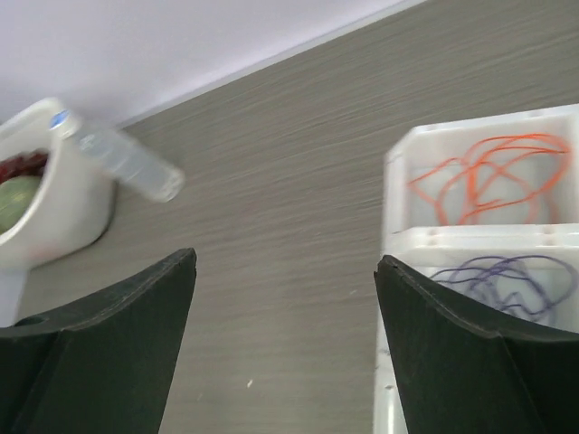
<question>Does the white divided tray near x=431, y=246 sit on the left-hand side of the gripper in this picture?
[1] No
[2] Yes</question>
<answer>[1]</answer>
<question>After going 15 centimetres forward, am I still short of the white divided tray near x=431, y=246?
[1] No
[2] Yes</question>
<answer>[1]</answer>
